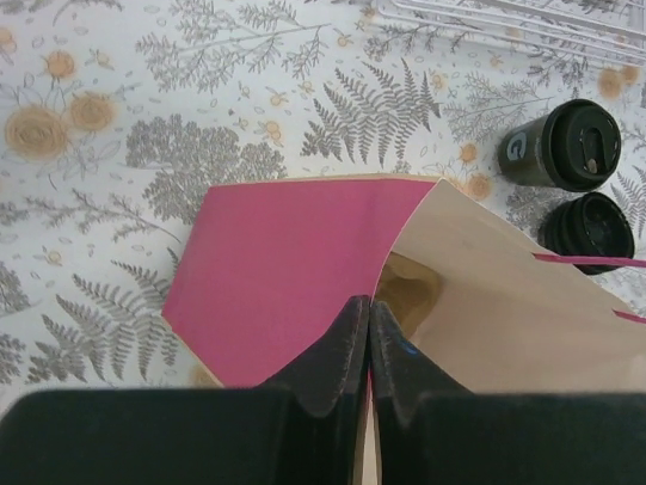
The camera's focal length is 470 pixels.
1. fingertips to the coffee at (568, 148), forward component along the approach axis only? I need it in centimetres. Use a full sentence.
The approach depth from the fingertips to the coffee at (568, 148) is about 26.2 centimetres.
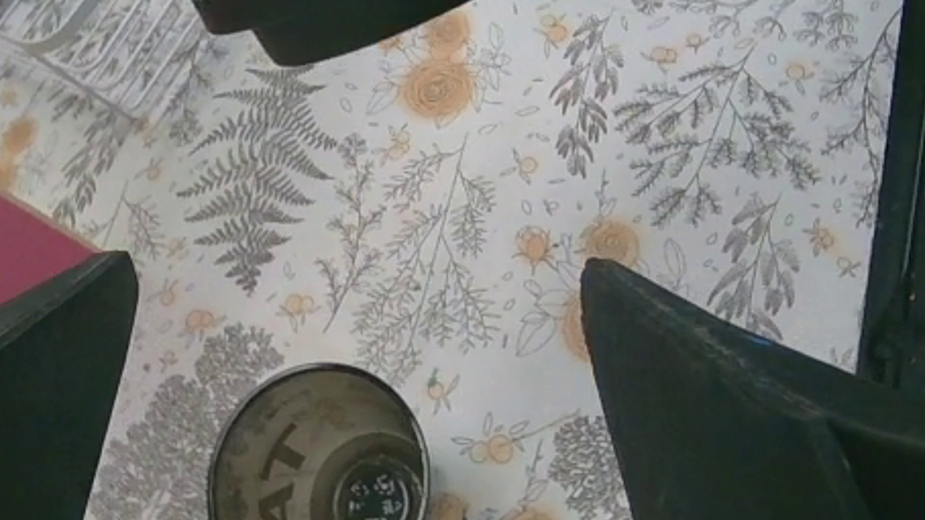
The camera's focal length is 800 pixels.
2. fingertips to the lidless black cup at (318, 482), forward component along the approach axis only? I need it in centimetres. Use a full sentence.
The approach depth from the fingertips to the lidless black cup at (318, 482) is about 5.2 centimetres.
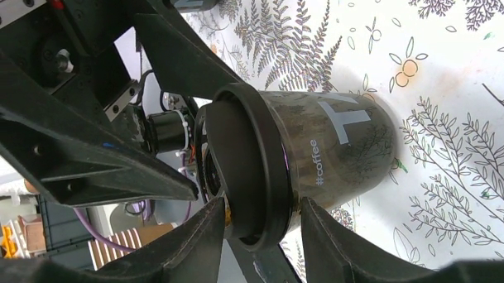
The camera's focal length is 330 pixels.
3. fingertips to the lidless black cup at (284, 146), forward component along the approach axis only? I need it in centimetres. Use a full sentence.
The approach depth from the fingertips to the lidless black cup at (284, 146) is about 1.4 centimetres.
